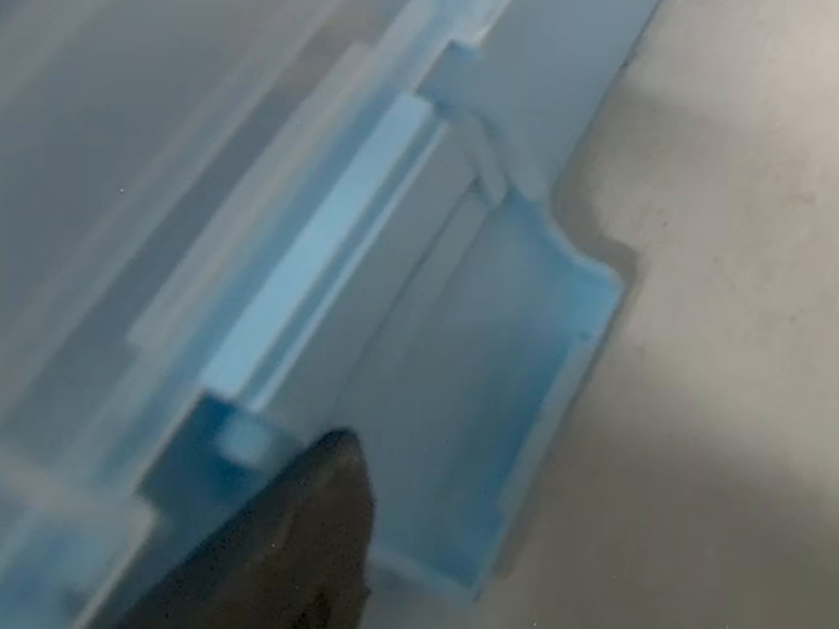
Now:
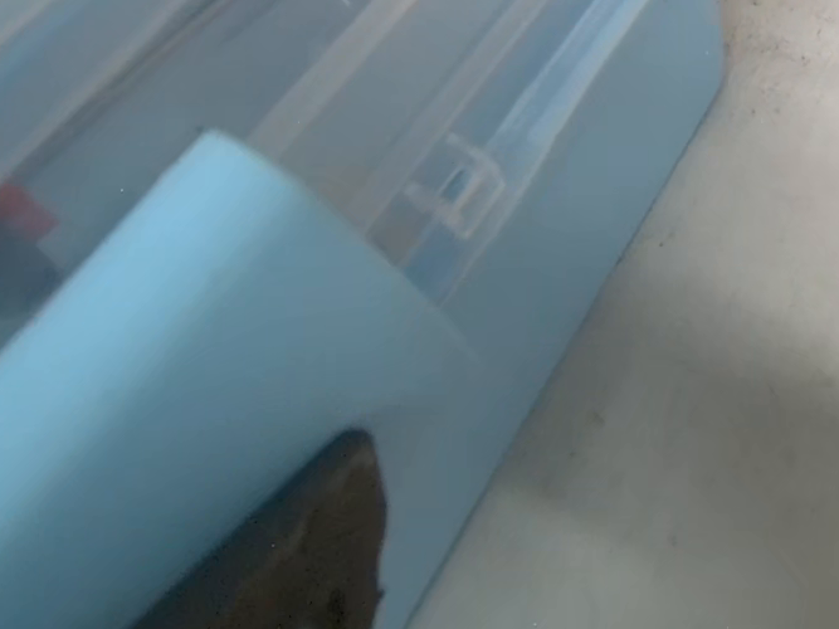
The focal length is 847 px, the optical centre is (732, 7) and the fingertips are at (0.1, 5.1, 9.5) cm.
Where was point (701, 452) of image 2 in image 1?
[674, 264]
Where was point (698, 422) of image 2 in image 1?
[672, 235]
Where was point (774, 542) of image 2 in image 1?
[751, 351]
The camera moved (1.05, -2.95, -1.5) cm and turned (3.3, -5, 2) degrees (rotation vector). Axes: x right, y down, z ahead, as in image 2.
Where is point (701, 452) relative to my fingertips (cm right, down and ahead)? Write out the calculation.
Same point in image 1: (674, 264)
Lens distortion: small, but non-square pixels can throw off triangulation
Depth ~ 17.3 cm
Right of the camera ~ -0.6 cm
Down from the camera ~ 8.5 cm
Offset = (right, down, depth) - fingertips = (-0.6, 8.5, 17.3) - (0.1, 5.1, 9.5) = (-0.7, 3.4, 7.8) cm
Would the fingertips close on that exact spot? no
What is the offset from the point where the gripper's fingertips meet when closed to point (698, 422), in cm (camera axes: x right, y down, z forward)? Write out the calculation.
Same point in image 1: (672, 235)
Lens distortion: small, but non-square pixels can throw off triangulation
Depth ~ 17.6 cm
Right of the camera ~ -0.7 cm
Down from the camera ~ 8.0 cm
Offset = (right, down, depth) - fingertips = (-0.7, 8.0, 17.6) - (0.1, 5.1, 9.5) = (-0.8, 2.9, 8.1) cm
Would the fingertips close on that exact spot? no
